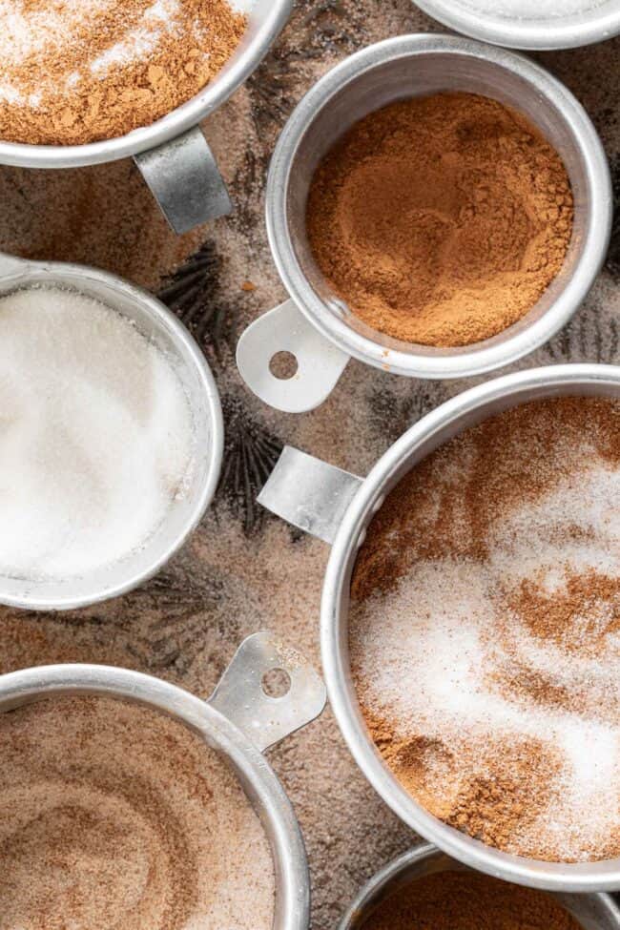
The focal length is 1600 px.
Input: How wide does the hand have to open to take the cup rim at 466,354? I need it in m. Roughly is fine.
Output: 0.06
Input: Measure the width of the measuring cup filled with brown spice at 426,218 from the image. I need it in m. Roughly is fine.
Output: 0.06
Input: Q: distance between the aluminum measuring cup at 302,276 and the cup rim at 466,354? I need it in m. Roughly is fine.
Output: 0.03
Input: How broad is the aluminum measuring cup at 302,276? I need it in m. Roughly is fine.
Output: 0.06
